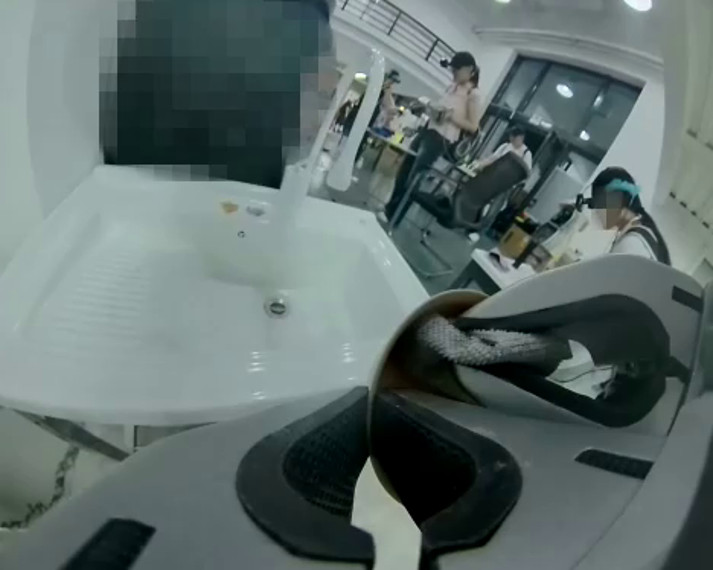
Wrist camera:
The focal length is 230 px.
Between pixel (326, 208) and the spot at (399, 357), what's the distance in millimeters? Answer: 539
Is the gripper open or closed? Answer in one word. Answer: Closed
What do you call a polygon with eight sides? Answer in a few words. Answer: An octagon
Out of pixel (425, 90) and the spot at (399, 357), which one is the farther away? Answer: pixel (425, 90)
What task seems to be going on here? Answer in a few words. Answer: Handling an object near a sink
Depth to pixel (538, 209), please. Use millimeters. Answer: 3413
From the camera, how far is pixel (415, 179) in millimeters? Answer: 1682
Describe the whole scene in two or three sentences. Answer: A gray gripper with black pads is held near a white sink with a ridged washboard surface on one side, and a rolled, curved object is by the gripper's jaws. Behind it is a bright indoor room with several people, some wearing head-mounted gear, along with desks, a black office chair and large dark windows. Part of the upper left is pixelated.
